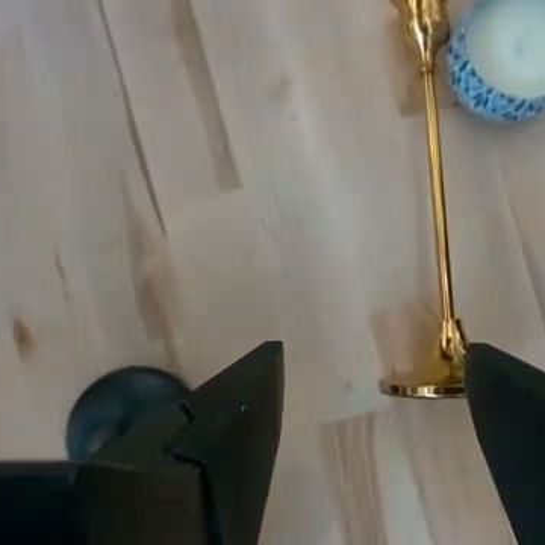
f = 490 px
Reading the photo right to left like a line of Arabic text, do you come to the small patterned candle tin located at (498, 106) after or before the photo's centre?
Before
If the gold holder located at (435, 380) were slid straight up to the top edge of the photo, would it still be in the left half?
No
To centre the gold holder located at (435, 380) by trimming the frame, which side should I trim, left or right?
Left
